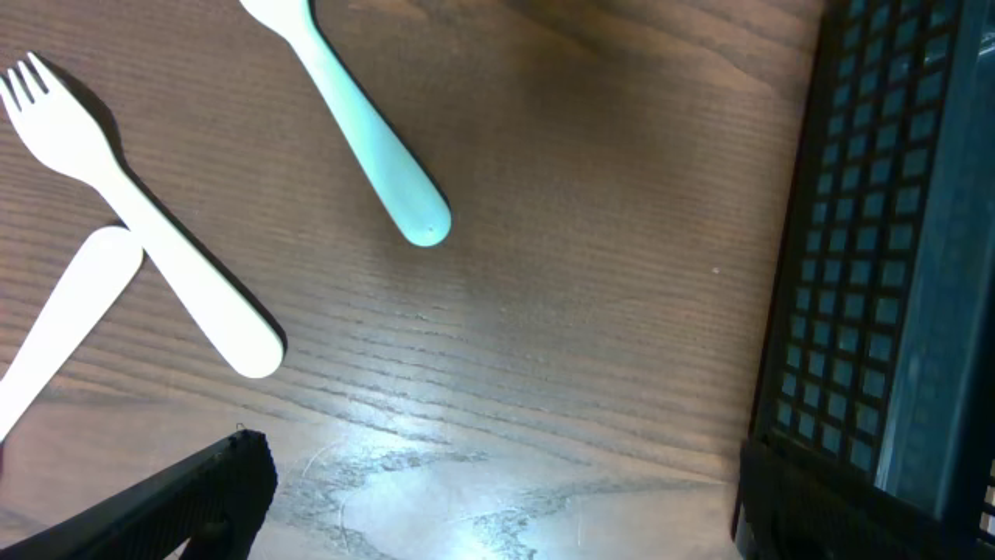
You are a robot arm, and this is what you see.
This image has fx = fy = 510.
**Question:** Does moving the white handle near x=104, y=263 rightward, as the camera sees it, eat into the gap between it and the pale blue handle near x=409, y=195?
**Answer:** yes

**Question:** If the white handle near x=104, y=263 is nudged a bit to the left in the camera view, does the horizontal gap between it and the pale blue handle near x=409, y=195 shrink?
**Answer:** no

